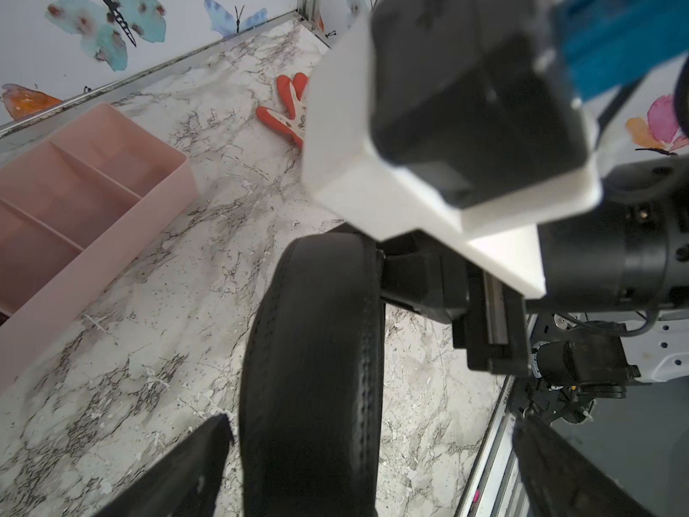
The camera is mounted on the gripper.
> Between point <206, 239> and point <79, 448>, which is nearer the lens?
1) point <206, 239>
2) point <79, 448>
2)
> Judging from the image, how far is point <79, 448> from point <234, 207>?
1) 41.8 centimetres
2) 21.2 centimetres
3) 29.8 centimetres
3)
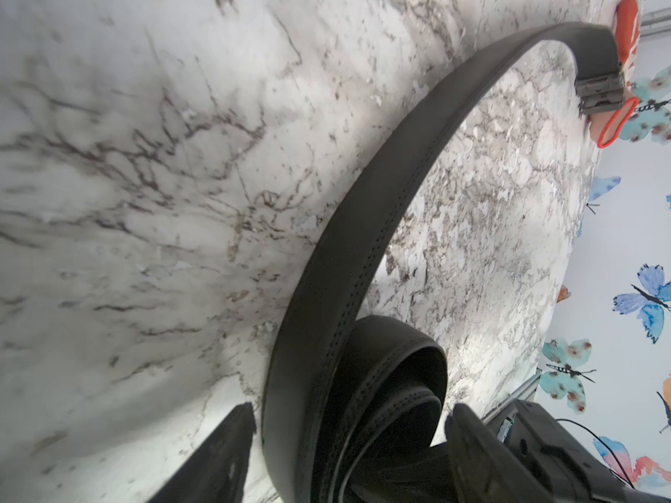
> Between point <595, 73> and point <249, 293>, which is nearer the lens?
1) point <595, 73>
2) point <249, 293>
2)
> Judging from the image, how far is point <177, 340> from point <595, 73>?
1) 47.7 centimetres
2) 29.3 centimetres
1)
